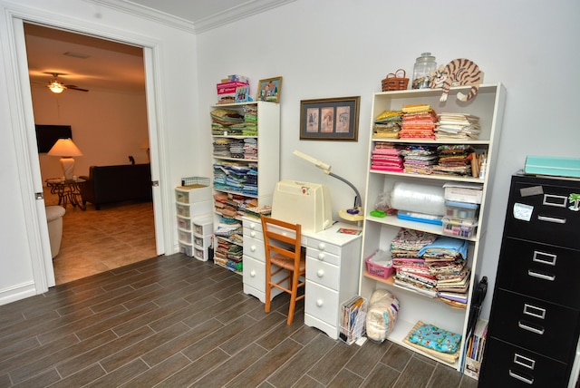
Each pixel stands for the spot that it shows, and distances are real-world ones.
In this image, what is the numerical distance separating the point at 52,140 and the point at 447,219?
8.69 meters

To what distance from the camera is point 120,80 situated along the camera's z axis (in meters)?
6.57

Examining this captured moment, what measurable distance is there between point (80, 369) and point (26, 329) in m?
0.74

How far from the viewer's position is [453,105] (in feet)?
6.66

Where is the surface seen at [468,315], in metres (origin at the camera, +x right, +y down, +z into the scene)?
(1.06, 0.72, 1.86)

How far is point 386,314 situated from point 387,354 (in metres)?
0.25

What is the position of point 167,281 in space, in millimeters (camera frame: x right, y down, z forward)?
(-1205, 858, 3053)

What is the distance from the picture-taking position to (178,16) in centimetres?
337

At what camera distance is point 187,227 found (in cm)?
366

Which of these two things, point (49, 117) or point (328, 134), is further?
point (49, 117)

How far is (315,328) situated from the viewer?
2.35 metres

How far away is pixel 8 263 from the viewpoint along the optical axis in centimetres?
264

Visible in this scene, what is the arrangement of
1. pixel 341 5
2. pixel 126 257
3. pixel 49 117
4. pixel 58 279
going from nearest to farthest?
pixel 341 5, pixel 58 279, pixel 126 257, pixel 49 117

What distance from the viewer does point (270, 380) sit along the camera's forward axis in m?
1.86

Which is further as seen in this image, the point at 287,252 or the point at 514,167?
the point at 287,252

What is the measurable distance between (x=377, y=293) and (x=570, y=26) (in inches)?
79.6

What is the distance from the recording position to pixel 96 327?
7.60 ft

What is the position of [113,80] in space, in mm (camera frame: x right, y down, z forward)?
(-3722, -2402, 6570)

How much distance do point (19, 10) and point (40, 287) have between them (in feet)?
7.62

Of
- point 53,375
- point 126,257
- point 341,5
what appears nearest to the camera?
point 53,375

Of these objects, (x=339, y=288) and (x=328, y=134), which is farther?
(x=328, y=134)

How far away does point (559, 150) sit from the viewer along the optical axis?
68.7 inches

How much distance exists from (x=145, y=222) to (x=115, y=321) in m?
2.90
